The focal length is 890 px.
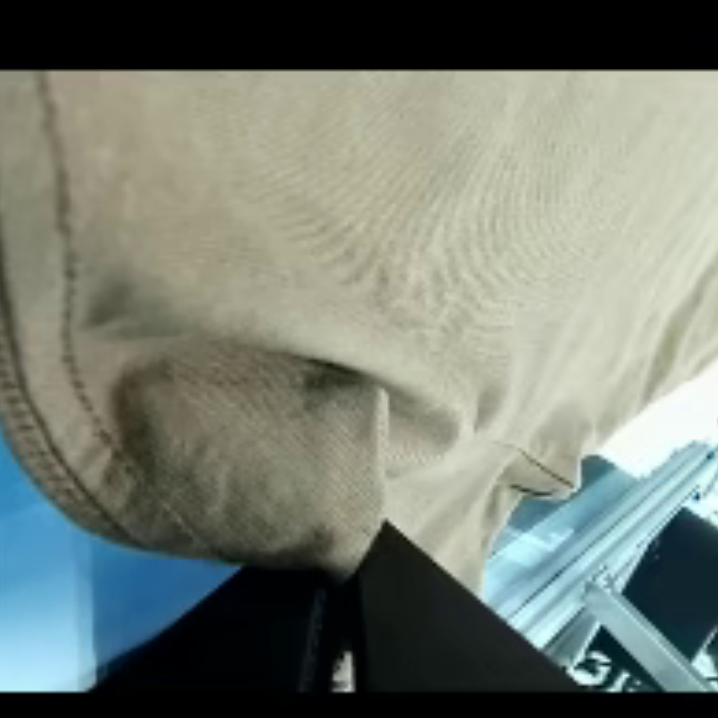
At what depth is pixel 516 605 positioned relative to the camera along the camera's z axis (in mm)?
495

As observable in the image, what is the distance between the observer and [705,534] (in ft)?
2.25

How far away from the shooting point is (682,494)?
2.327ft

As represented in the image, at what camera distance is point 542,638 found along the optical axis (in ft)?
1.70

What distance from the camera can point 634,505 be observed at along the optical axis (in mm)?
642

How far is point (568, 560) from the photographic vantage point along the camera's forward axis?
1.784 ft

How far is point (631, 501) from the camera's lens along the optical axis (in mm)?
629

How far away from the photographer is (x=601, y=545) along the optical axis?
0.58 meters

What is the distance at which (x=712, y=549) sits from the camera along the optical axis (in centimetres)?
67.6
